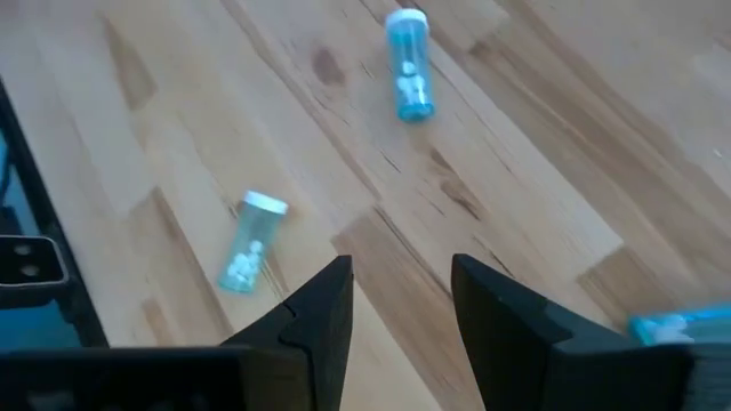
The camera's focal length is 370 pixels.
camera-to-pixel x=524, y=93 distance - 21.7 cm.
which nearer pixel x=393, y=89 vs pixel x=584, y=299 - Pixel x=584, y=299.
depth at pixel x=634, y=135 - 19.7 cm.
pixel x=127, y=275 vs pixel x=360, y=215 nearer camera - Pixel x=360, y=215.
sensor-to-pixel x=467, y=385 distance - 19.8 cm.
